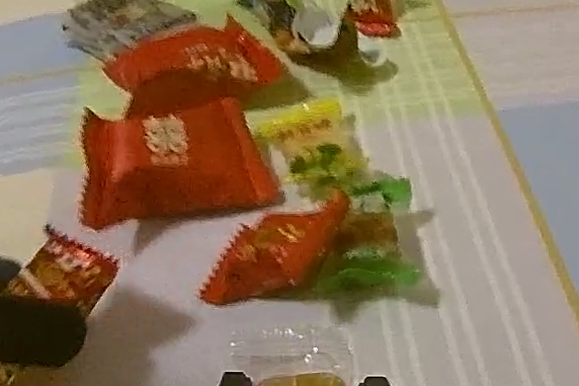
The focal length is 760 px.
Operator: Is the red candy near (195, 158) narrow enough to go between the gripper's fingers at their full opening of 8 centimetres?
Robot: Yep
Operator: Must the red candy go left or right to be in the horizontal centre of the picture?
Robot: right
